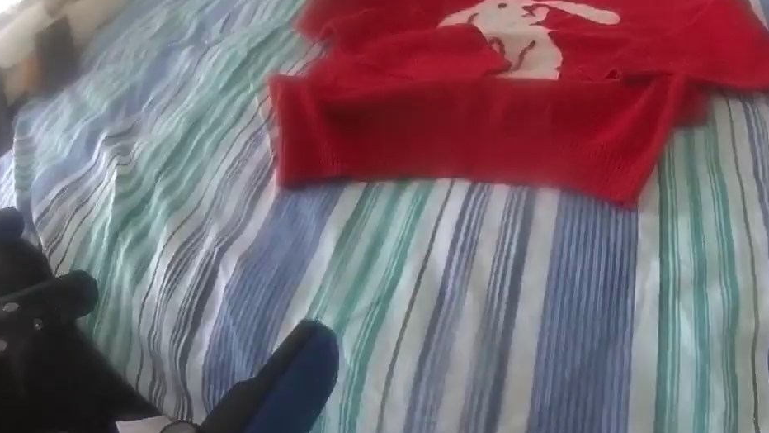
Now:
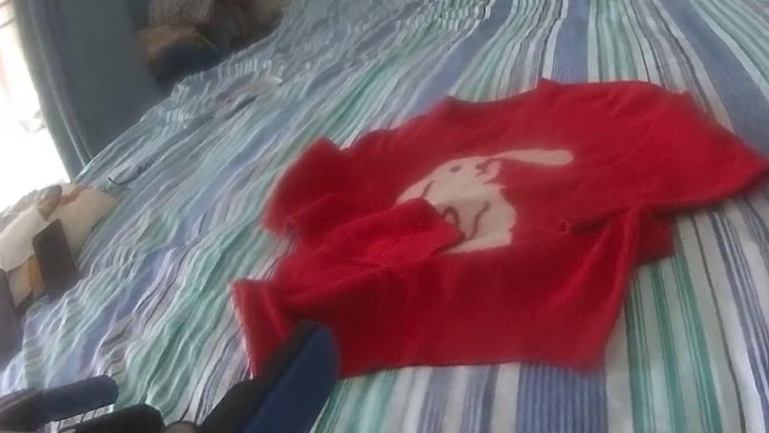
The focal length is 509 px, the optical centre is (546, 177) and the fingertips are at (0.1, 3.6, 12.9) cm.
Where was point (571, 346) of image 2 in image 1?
[610, 182]
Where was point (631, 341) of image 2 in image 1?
[663, 192]
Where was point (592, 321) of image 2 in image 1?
[631, 165]
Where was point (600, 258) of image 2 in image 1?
[643, 111]
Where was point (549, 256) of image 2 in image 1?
[596, 98]
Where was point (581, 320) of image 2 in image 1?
[621, 161]
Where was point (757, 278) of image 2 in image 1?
out of view
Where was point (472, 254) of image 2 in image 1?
[519, 82]
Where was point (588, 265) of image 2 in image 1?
[632, 115]
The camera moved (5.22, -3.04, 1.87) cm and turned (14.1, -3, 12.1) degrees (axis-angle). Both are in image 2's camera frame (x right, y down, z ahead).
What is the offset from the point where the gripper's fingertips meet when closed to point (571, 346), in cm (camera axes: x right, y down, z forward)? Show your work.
In image 1: (610, 182)
Lens distortion: small
Without the rotation = (610, 182) rotated by (-14.1, 3, -12.1) degrees = (653, 293)
Shift in x = 653 − 571 = 82 px
Pixels from centre = 653 − 546 = 107 px
Depth = (focal length × move right − pixels from centre × move ahead) ÷ shift = (509 × 5.22 − 107 × 1.87) ÷ 82 = (2656.98 − 200.09) ÷ 82 = 2456.89 ÷ 82 = 30.0 cm
Right of the camera ≈ 1.5 cm
Down from the camera ≈ 10.3 cm
From the fingertips = (right, down, depth) − fingertips = (1.5, 10.3, 30.0) − (0.1, 3.6, 12.9) = (1.4, 6.7, 17.1) cm
Would the fingertips close on that exact spot? no
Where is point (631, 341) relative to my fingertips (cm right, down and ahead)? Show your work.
In image 1: (663, 192)
Lens distortion: small
Without the rotation = (663, 192) rotated by (-14.1, 3, -12.1) degrees = (710, 292)
Shift in x = 710 − 631 = 79 px
Pixels from centre = 710 − 546 = 164 px
Depth = (focal length × move right − pixels from centre × move ahead) ÷ shift = (509 × 5.22 − 164 × 1.87) ÷ 79 = (2656.98 − 306.68) ÷ 79 = 2350.3 ÷ 79 = 29.8 cm
Right of the camera ≈ 5.2 cm
Down from the camera ≈ 10.0 cm
From the fingertips = (right, down, depth) − fingertips = (5.2, 10.0, 29.8) − (0.1, 3.6, 12.9) = (5.1, 6.4, 16.9) cm
Would the fingertips close on that exact spot? no
